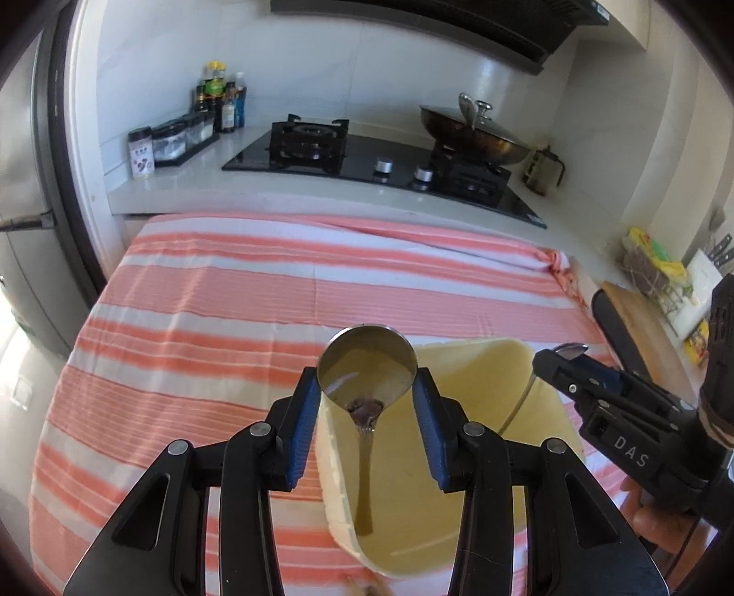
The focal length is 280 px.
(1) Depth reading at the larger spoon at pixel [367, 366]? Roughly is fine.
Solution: 0.11 m
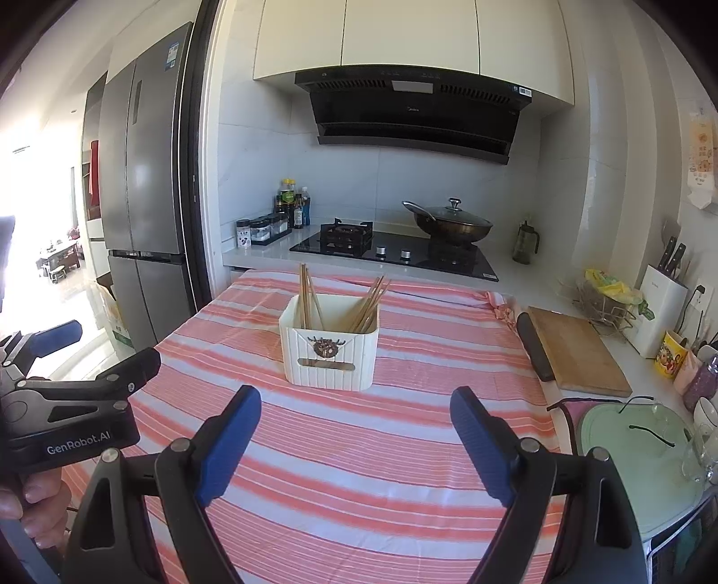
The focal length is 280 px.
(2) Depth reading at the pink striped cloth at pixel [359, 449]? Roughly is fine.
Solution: 0.37 m
